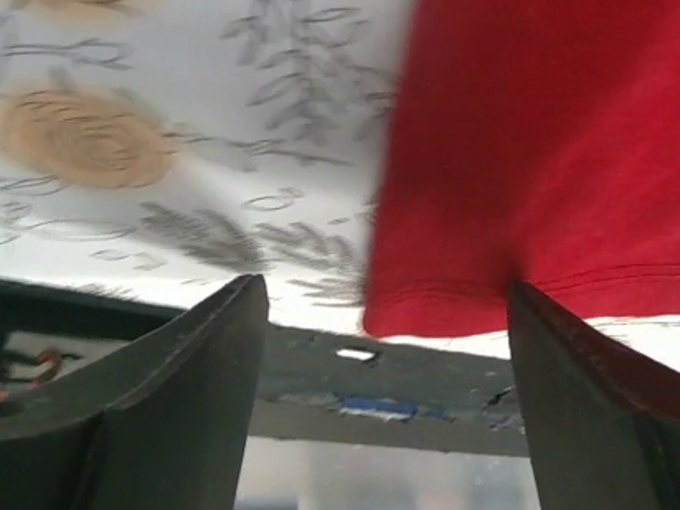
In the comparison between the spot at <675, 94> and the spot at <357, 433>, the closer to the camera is the spot at <675, 94>.
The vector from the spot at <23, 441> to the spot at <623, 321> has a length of 168 mm.
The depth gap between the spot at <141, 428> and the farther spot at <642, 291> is 81 mm.
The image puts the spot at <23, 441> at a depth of 57 mm.
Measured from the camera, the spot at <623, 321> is 184 mm away.
